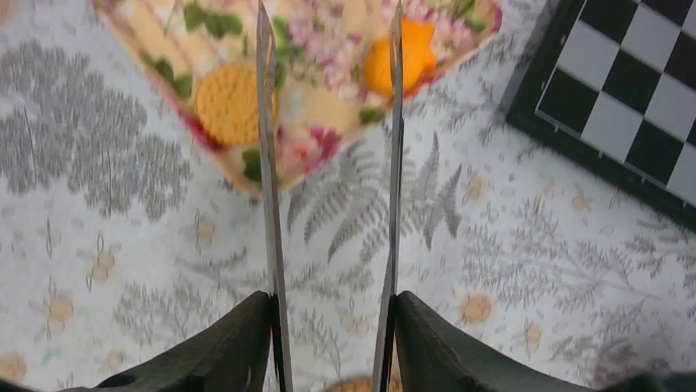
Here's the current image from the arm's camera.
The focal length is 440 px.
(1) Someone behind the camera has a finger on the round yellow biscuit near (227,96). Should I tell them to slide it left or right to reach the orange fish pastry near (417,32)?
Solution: Right.
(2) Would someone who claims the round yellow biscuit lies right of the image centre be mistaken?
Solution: Yes.
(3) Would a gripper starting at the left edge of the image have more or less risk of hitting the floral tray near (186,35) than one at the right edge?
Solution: More.
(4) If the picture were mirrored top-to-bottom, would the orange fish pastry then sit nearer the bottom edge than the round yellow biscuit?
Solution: Yes.
